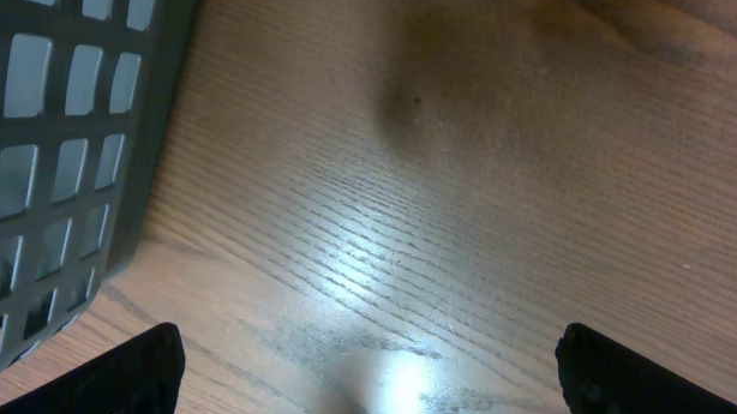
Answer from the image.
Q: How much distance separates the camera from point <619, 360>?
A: 0.073 metres
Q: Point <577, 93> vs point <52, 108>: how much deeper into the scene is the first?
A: 0.051 metres
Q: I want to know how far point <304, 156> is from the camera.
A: 0.212 metres
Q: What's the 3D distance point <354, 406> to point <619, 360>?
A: 0.201 metres
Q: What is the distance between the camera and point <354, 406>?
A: 0.241 metres
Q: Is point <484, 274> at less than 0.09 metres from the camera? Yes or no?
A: no
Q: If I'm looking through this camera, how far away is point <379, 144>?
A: 0.204 metres
